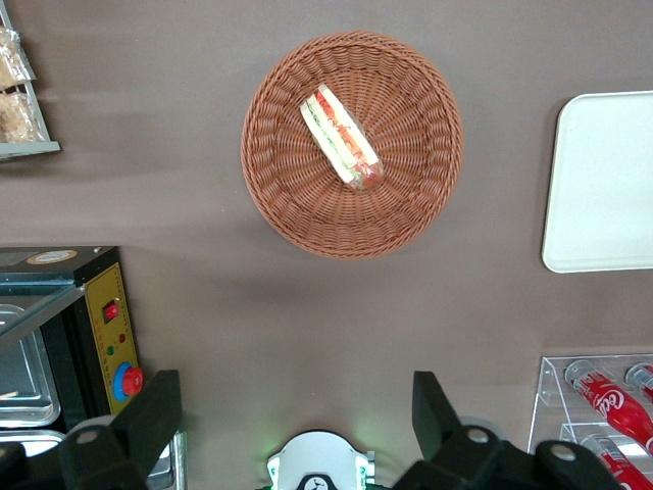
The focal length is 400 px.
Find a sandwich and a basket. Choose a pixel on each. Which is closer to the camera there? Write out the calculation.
Sandwich: at (342, 137), depth ≈ 47.3 cm
Basket: at (296, 203), depth ≈ 58.6 cm
Comparison: 47.3 < 58.6
Closer to the camera: sandwich
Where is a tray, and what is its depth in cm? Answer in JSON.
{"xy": [602, 184], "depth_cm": 59.0}
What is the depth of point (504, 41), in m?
0.533
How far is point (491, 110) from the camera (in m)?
0.560
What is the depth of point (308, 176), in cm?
57.5
